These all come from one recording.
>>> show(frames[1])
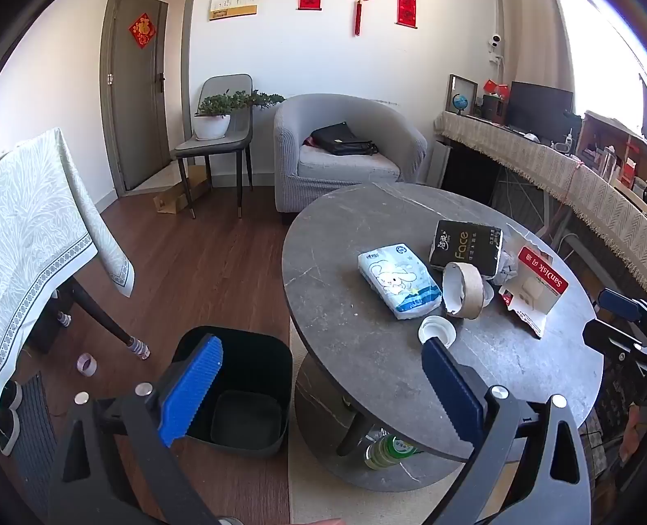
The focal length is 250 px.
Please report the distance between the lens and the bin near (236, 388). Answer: Depth: 58.9 cm.
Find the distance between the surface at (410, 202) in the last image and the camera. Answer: 39.3 cm or so.
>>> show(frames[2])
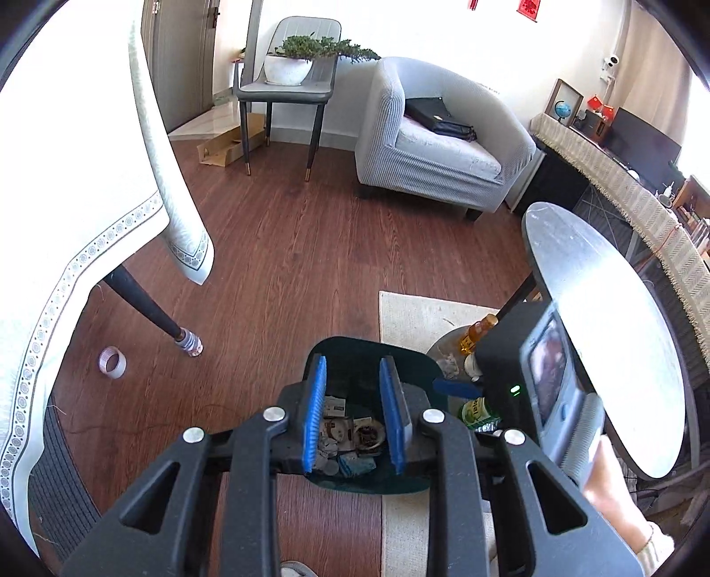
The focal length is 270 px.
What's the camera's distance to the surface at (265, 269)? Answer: 82.6 cm, roughly.
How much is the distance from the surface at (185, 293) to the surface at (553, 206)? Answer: It's about 94.1 cm.
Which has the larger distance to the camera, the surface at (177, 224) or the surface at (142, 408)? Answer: The surface at (142, 408) sits farther back.
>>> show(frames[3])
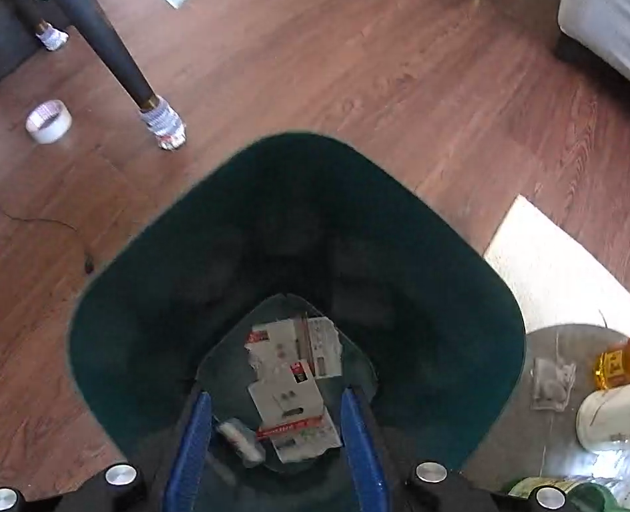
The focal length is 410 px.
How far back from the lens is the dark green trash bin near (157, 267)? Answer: Close to 25.4 cm.
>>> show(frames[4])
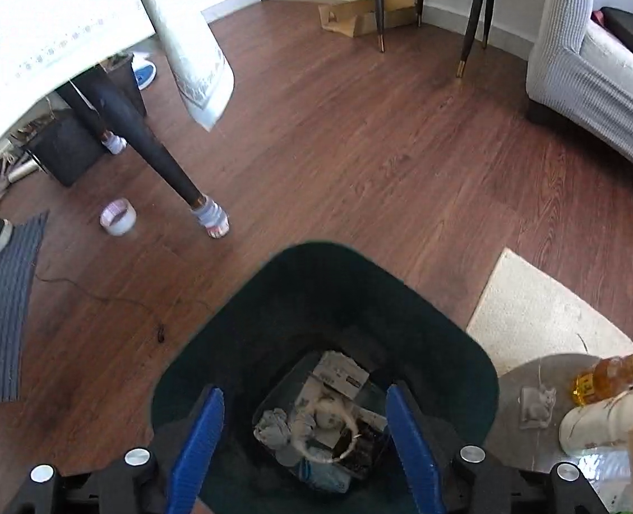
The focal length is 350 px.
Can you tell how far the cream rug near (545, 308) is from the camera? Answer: That's 53.1 cm.
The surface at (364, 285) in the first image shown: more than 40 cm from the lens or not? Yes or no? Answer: No
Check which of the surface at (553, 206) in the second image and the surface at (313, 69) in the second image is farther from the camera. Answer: Looks like the surface at (313, 69) in the second image.
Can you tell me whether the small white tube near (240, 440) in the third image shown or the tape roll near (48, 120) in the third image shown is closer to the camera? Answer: The small white tube sits closer.
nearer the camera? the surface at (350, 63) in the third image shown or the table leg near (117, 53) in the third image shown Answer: The table leg near (117, 53) in the third image shown, by the look of it.
